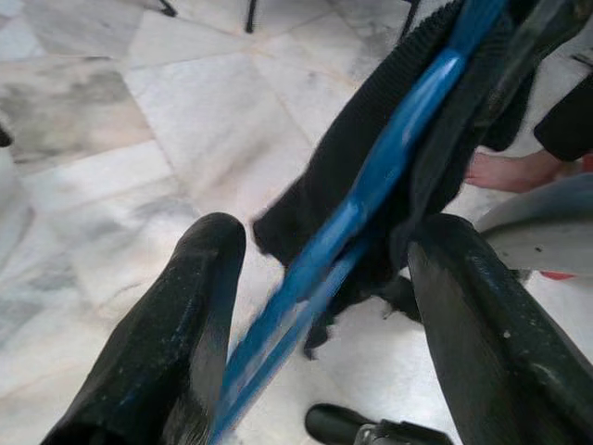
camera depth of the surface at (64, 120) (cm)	89
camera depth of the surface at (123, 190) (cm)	83
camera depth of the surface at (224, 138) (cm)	89
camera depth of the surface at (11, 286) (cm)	74
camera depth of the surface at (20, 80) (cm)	92
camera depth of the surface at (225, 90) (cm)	94
